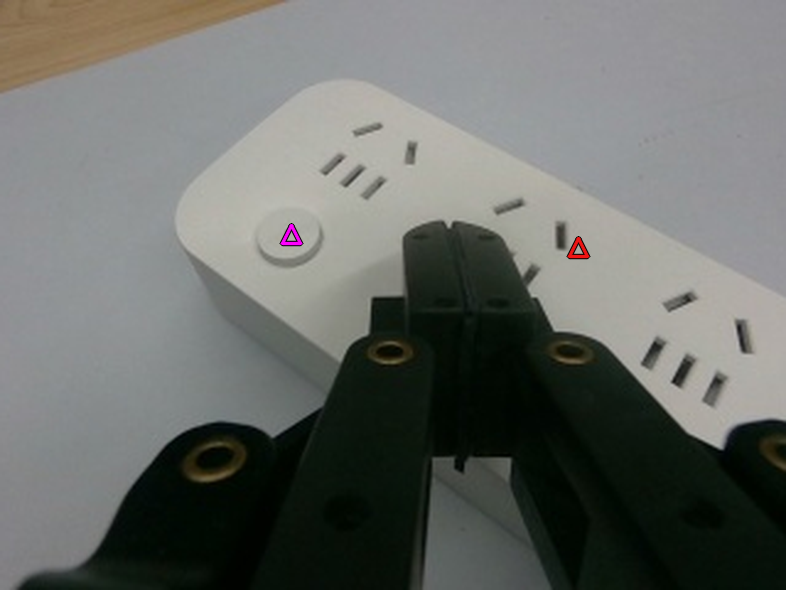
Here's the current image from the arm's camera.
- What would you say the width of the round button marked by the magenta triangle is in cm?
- About 1.4cm.
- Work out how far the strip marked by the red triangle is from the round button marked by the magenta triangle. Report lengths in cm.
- About 6.5cm.
